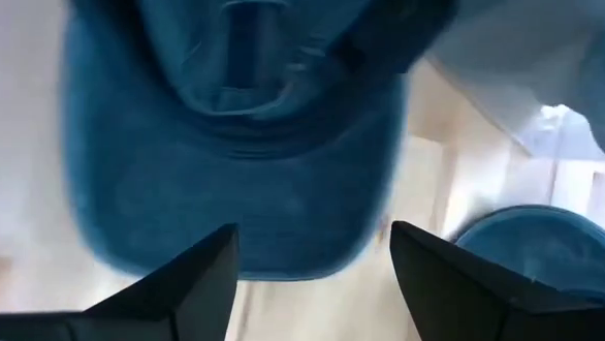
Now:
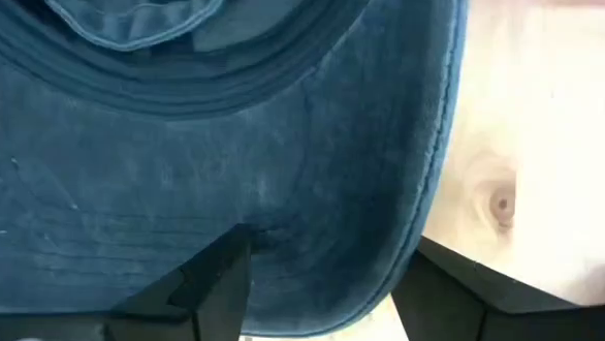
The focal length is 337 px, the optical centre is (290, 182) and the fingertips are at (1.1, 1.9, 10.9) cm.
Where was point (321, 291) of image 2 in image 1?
[323, 257]
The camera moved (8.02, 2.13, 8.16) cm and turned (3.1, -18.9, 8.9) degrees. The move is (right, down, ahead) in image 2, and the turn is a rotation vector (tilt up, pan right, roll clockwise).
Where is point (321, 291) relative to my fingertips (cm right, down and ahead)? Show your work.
Same point in image 1: (323, 257)
Lens distortion: small
Corrected for the turn = (323, 257) rotated by (-3.1, 18.9, -8.9) degrees = (459, 269)
Disparity in x = 459 - 321 = 138 px
Pixels from centre = 459 - 290 = 169 px
Depth = (focal length · move right - pixels from centre · move ahead) / disparity = (337 · 8.02 - 169 · 8.16) / 138 = (2702.74 - 1379.04) / 138 = 1323.7 / 138 = 9.6 cm
Right of the camera = (x - centre x) · depth / focal length = (321 - 290) · 9.6 / 337 = 0.9 cm
Down from the camera = (y - centre y) · depth / focal length = (291 - 182) · 9.6 / 337 = 3.1 cm
Offset = (right, down, depth) - fingertips = (0.9, 3.1, 9.6) - (1.1, 1.9, 10.9) = (-0.2, 1.2, -1.3) cm
Between the fingers? yes
